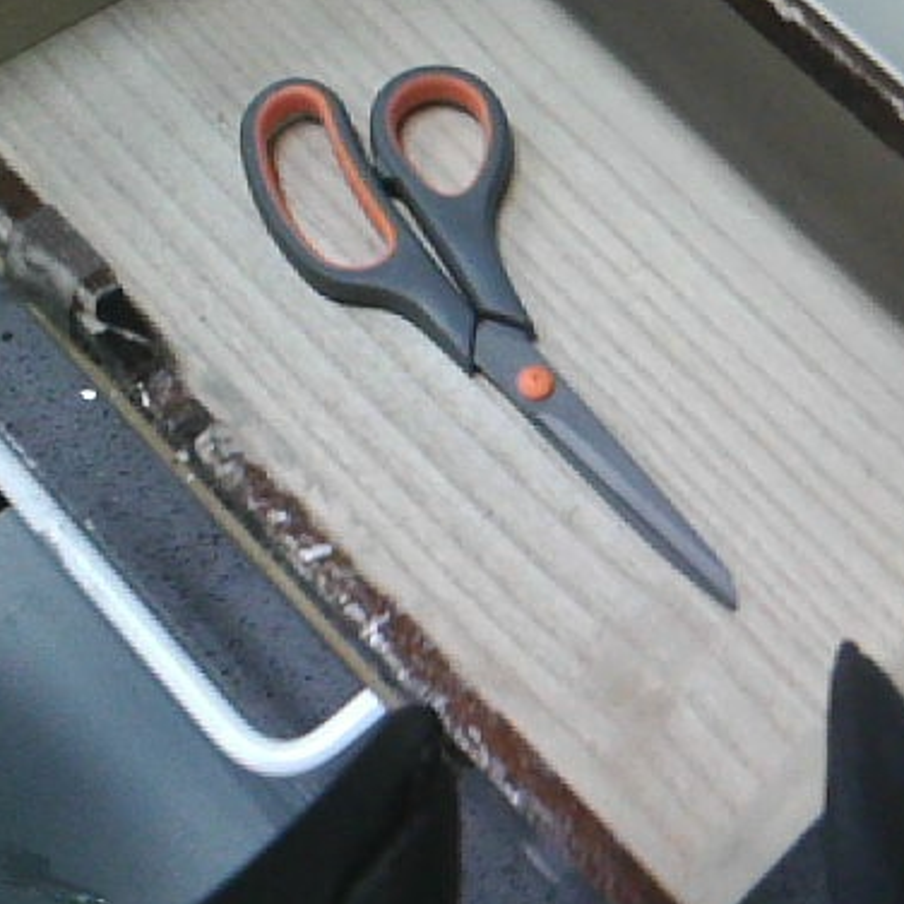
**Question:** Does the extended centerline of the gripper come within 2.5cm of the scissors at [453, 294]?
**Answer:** Nope.

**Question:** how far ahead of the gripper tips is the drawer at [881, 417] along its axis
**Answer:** That'd be 22.0cm.

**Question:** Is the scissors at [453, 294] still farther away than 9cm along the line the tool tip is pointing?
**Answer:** Yep.

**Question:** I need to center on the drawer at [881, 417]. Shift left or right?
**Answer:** right

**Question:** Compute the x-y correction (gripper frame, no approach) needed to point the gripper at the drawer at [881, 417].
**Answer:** The gripper should go 6.8cm to the right and 3.5cm down.

